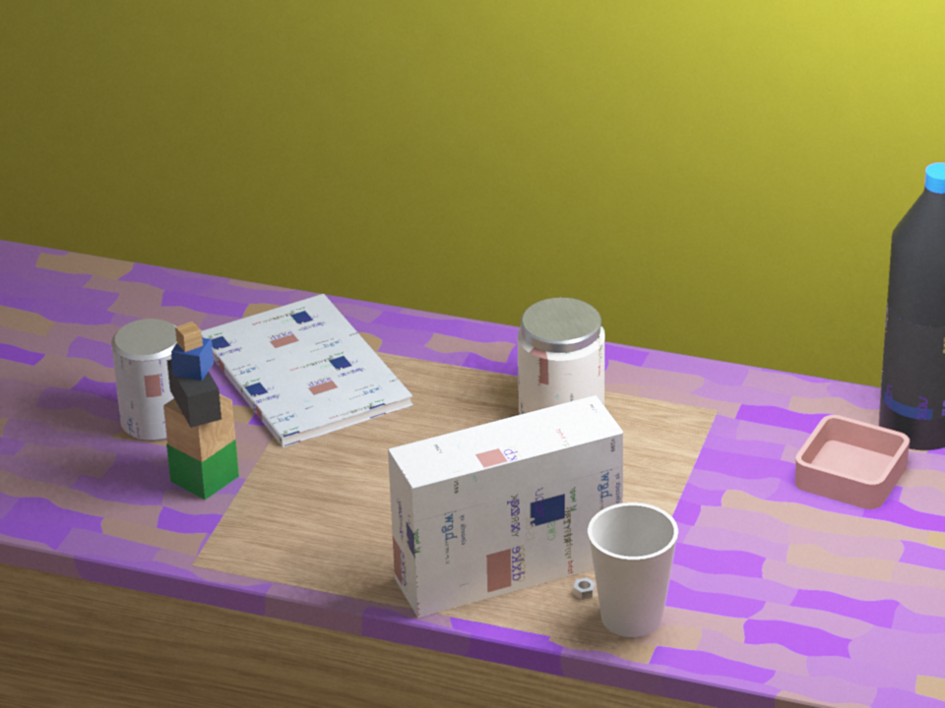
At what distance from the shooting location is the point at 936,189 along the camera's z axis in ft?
9.305

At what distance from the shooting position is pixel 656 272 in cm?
338.7

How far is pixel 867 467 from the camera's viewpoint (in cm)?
295.9

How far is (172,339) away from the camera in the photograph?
2989mm

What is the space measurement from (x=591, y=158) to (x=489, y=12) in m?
0.210

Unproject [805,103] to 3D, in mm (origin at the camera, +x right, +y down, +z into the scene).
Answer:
(367, -276, 3194)

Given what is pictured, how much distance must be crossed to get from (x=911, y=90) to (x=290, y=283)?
33.25 inches

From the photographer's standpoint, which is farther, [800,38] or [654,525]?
[800,38]

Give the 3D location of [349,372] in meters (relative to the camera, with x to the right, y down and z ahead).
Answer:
(-0.131, 0.019, 3.101)

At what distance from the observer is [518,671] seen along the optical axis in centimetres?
369.3

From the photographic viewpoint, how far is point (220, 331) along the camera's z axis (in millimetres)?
3169

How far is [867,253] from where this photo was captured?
10.754 ft

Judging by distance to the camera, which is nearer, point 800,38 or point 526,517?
point 526,517

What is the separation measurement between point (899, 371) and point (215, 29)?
3.112 feet

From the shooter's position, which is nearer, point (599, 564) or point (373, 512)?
point (599, 564)

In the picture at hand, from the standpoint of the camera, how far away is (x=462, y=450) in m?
2.739

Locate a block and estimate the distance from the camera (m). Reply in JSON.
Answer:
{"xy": [205, 471], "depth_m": 2.928}

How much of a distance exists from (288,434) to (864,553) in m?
0.609
